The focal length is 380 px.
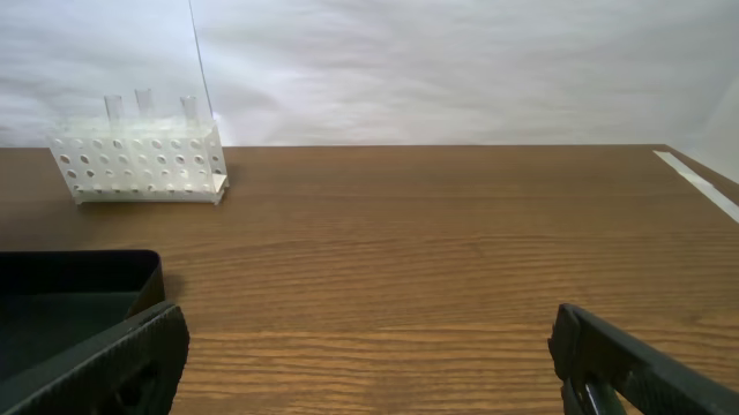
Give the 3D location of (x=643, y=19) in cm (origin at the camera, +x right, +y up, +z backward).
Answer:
(40.2, 28.3, -54.8)

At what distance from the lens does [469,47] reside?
1.824ft

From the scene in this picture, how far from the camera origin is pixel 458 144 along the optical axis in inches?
25.32

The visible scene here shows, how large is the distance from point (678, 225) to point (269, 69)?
57.9cm

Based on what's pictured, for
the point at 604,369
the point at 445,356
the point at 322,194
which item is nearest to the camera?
the point at 604,369

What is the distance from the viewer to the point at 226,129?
0.601 m

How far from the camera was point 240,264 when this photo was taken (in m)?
0.377

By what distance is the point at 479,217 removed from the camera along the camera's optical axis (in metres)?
0.457

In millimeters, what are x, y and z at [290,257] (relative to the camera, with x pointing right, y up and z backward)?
(-81, -47, -388)

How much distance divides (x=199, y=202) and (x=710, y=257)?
1.936 feet

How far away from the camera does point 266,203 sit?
0.476 m

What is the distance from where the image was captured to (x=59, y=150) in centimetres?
44.5

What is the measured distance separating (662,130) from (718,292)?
408 mm

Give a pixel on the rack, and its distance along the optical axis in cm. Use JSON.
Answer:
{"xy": [144, 165], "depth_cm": 45.4}

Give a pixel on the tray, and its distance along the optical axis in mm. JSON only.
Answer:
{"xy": [68, 302], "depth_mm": 325}

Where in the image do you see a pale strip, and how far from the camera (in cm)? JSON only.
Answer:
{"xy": [699, 182], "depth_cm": 55.0}

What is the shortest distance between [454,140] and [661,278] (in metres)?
0.357

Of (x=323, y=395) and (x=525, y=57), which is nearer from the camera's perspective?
(x=323, y=395)

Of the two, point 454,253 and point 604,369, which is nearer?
point 604,369

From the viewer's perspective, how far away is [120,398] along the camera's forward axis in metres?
0.073
